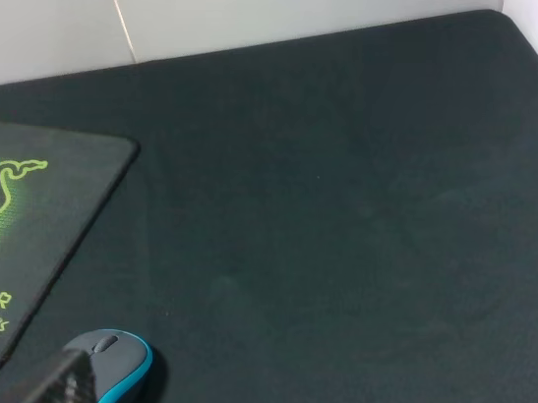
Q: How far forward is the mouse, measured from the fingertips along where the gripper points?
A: 8.8 inches
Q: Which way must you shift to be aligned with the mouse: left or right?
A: Left
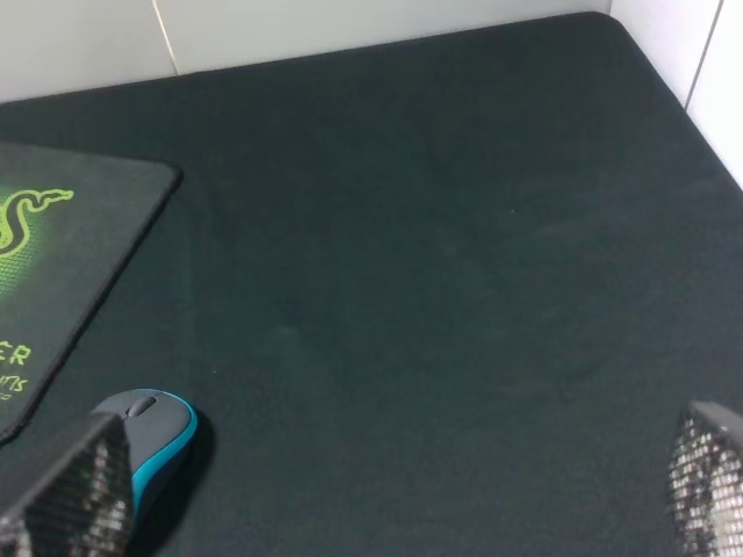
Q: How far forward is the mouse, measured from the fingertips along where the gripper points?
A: 8.8 inches
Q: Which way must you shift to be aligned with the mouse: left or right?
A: Left
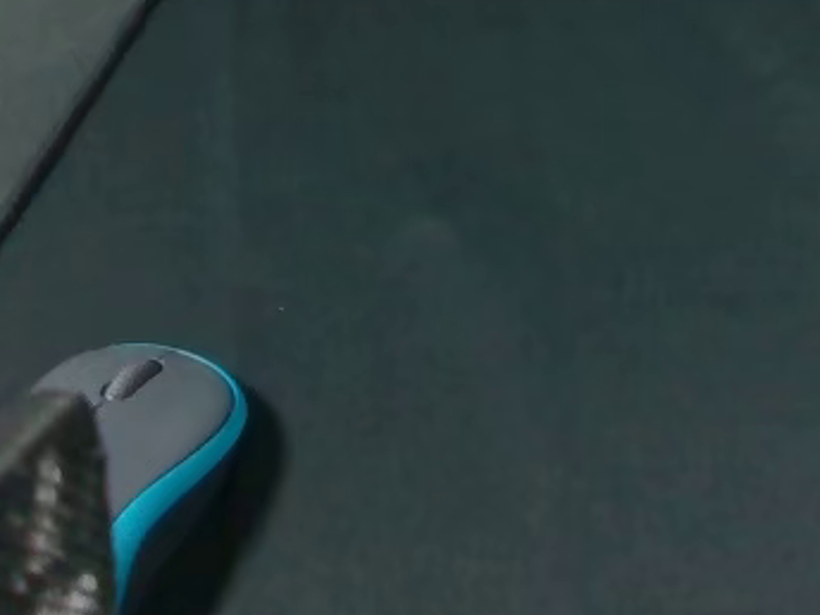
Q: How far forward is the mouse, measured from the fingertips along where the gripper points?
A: 8.8 inches
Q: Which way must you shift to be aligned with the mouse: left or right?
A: Left
